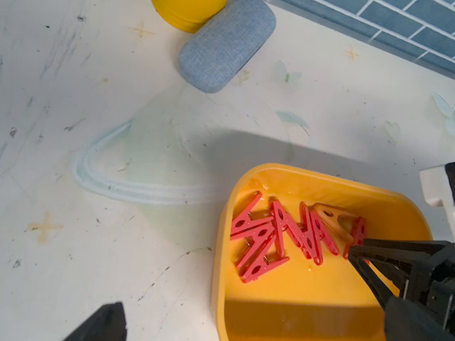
> After going 8.1cm forward, am I still short of the red clothespin at (259,266)?
yes
